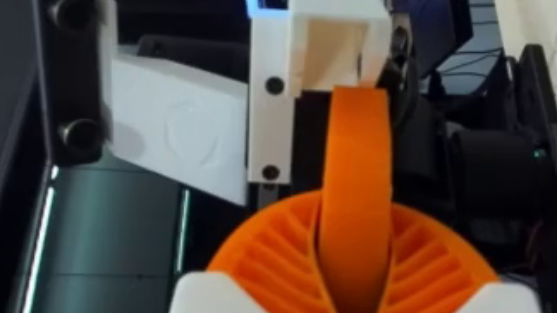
**Question:** Can you tell how far the point at column 324, row 233 is from the camera? Tell me briefly.
**Answer:** Looks like 139 mm.

**Question:** What's the distance to the point at column 74, row 86 from the camera position? Answer in a sentence.
**Answer:** It's about 340 mm away.

**Question:** Is it the case that the point at column 28, row 59 is closer to the camera than the point at column 410, row 136? Write 1 for yes and 0 for no.
**Answer:** 0

**Question:** Work out how far the point at column 110, row 112 is from the camera's viewpoint. Answer in a sentence.
**Answer:** I'd say 343 mm.

**Question:** how far away is the point at column 411, row 308 from the camera in this shot
Tell me briefly.
**Answer:** Somewhere near 122 mm.

**Question:** How far into the scene is the point at column 16, row 276, counting from the camera? Answer in a sentence.
**Answer:** The point at column 16, row 276 sits about 2883 mm away.

